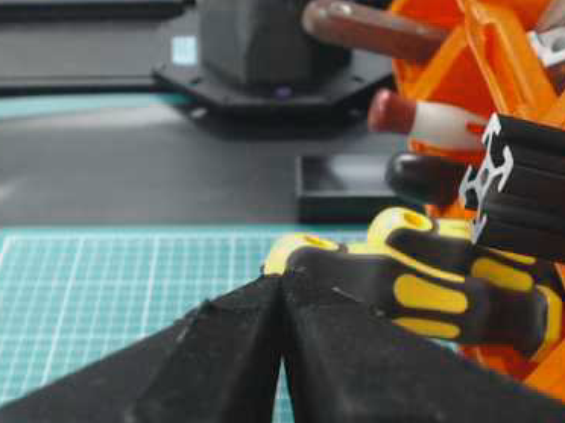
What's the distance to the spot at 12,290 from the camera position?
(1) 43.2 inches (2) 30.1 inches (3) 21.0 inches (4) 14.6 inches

3

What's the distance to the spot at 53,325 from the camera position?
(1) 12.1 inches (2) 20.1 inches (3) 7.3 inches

2

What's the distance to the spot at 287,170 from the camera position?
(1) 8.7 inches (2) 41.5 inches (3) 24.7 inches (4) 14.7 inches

3

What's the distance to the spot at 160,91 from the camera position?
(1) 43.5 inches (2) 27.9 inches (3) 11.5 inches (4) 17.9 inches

2

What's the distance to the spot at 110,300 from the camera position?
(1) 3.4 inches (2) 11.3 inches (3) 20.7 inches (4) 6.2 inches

3

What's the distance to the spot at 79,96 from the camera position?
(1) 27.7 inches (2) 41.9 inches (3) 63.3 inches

1

